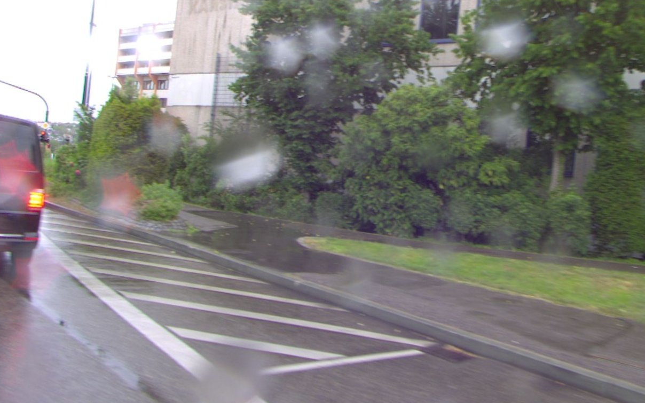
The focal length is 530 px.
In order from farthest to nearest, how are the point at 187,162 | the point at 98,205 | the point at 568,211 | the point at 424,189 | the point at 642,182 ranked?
the point at 187,162 > the point at 424,189 > the point at 98,205 > the point at 568,211 > the point at 642,182

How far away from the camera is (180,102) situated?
29.1 metres

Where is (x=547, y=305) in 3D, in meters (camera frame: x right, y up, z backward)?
(3.58, -1.59, -8.07)

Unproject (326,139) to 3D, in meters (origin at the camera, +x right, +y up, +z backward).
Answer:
(0.18, 2.20, -19.26)

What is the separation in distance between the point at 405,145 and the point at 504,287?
6921mm

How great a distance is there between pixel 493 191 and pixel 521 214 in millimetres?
1278

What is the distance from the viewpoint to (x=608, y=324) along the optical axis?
697 cm

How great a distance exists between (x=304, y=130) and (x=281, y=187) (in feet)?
10.0

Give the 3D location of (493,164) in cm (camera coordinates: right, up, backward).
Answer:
(491, 104, -1471)

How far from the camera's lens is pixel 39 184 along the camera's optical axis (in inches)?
276

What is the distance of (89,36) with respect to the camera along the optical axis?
87.2 ft

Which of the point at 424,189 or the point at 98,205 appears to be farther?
the point at 424,189

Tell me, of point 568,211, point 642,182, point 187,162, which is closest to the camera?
point 642,182

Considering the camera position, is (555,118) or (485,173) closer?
(555,118)

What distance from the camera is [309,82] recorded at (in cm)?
1723

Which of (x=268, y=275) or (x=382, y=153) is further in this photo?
(x=382, y=153)

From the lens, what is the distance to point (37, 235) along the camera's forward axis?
700 centimetres

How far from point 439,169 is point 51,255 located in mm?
10239

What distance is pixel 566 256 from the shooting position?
518 inches

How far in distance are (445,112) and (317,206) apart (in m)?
5.77

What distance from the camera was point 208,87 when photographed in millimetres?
27975

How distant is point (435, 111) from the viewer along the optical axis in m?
14.2

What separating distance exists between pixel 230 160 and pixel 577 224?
46.6 feet
